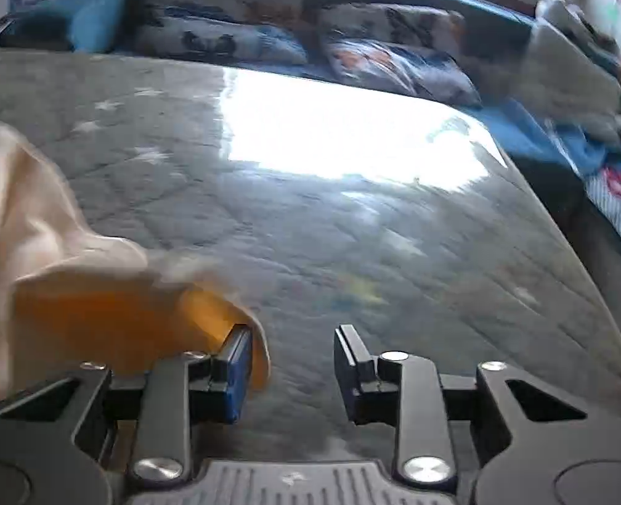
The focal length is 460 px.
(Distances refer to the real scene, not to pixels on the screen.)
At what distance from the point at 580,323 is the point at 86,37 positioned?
1.353 metres

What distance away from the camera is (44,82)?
1.269 feet

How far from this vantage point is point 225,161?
334 millimetres

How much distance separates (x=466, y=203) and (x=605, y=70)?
2.192 meters

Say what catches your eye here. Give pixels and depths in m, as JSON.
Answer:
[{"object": "grey worktop", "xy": [352, 229], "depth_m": 0.299}]

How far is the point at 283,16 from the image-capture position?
1.556m

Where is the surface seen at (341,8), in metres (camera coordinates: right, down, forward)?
(0.128, -0.939, 1.594)

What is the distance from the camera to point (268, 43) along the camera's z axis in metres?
1.468

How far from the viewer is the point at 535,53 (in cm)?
172.5

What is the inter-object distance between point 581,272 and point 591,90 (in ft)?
6.317

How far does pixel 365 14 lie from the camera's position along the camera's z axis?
5.230 ft

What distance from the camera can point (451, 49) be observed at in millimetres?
1669

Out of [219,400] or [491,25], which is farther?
[491,25]

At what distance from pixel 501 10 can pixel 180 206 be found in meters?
2.045

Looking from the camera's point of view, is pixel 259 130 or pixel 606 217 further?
pixel 606 217

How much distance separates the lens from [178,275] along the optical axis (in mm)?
154

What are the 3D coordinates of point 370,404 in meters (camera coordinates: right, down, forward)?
(0.014, 0.035, 0.100)

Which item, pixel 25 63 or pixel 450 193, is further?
pixel 25 63
